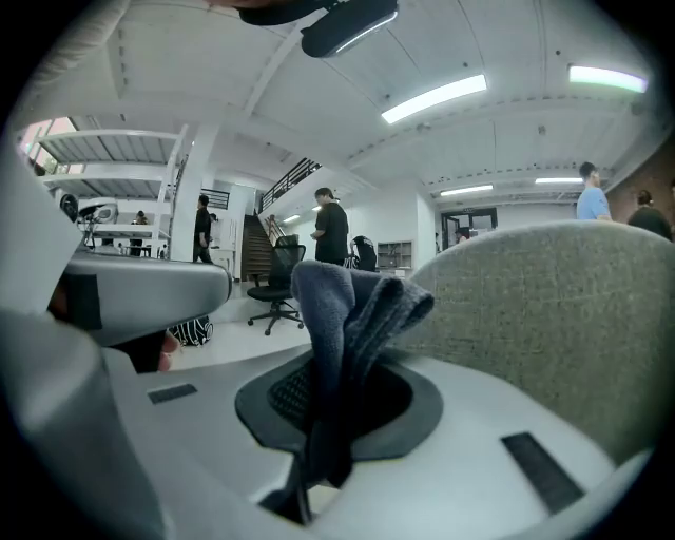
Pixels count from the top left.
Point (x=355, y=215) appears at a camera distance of 164.6 in.
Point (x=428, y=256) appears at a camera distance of 135.0 in.
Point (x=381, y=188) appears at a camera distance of 143.0 in.
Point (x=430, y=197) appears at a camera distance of 146.8 in.
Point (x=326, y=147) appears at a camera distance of 95.0 in.
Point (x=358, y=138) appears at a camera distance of 85.7 in.
